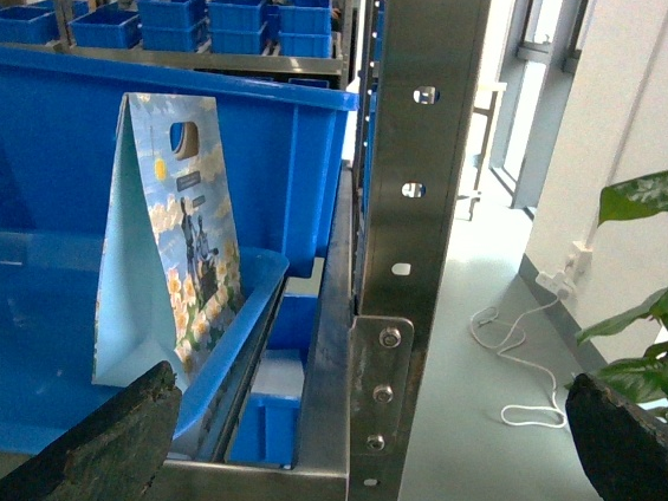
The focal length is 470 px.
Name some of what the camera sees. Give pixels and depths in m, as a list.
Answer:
- perforated steel post [416, 156]: 0.251 m

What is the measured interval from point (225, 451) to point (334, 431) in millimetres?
63

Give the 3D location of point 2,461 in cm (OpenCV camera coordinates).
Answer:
(-13.2, 8.4, 18.5)

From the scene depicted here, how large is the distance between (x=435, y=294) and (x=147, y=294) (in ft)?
0.539

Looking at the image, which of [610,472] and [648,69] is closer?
[610,472]

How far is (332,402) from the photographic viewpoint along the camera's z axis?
0.229 meters

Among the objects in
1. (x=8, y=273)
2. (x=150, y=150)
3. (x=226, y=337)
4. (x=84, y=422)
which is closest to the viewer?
(x=84, y=422)

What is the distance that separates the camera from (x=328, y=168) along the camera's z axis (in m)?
0.427

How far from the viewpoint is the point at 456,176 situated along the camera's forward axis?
0.254 m

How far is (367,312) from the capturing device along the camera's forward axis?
0.967 ft

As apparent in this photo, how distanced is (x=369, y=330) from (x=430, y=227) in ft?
0.252

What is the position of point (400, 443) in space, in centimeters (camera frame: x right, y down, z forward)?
(4.8, 14.0, 33.9)

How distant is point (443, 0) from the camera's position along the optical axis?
0.219 meters

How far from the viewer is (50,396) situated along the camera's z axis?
259 millimetres

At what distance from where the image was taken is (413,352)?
0.306 meters

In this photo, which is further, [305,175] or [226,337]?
[305,175]

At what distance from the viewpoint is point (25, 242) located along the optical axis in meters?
0.426

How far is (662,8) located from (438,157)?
132.9 centimetres
